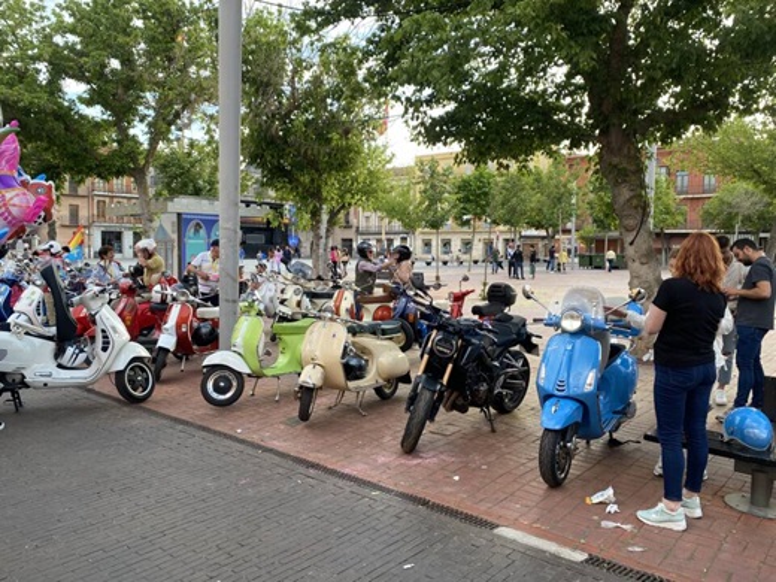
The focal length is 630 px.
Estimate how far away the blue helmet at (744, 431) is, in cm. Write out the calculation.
Endpoints: (722, 429), (773, 429)
Real size ≈ 32.8 cm
Apparent size = 773 - 722 = 51 px
Distance = focal length * real size / apparent size = 630 * 32.8 / 51 = 405.2 cm
